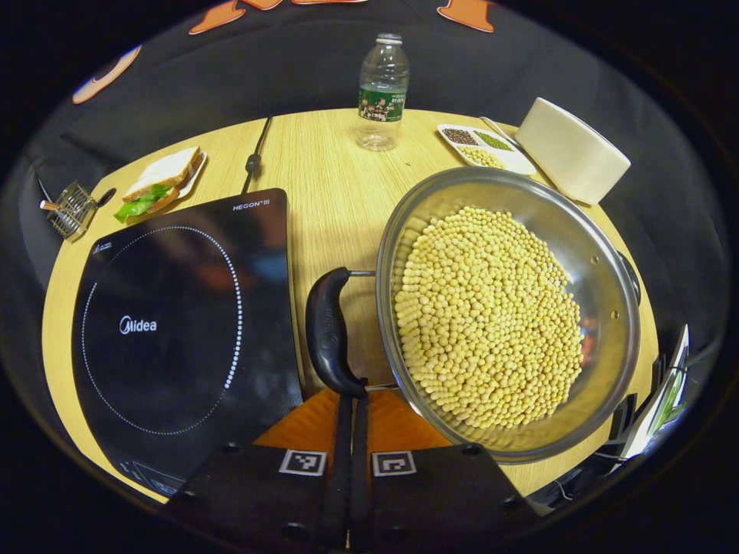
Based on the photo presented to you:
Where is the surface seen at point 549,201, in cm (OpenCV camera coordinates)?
(19.5, -9.2, 20.2)

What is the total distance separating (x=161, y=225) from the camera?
0.560 ft

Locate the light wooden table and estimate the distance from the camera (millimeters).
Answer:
[325, 177], 277 millimeters

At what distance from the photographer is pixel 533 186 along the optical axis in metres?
0.20

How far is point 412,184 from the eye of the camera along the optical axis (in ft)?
0.92

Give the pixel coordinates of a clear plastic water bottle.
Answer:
[381,92]

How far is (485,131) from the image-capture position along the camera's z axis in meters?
0.38

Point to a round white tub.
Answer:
(571, 150)

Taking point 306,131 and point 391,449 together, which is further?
point 306,131

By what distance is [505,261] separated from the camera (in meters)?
0.21

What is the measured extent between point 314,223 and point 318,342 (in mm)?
159

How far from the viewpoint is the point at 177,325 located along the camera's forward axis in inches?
5.12

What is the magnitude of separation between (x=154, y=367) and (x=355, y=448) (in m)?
0.15

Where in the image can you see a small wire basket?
(65, 209)

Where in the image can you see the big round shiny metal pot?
(613, 308)

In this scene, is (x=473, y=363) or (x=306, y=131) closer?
(x=473, y=363)

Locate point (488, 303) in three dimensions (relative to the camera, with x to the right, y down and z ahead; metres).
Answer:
(0.102, 0.025, 0.191)

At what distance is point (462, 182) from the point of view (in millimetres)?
195

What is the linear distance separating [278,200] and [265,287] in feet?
0.30

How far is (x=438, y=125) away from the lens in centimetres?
36.0

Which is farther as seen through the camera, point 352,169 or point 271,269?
point 352,169

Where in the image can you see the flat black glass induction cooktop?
(178,338)

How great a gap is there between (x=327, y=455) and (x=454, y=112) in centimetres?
71.3
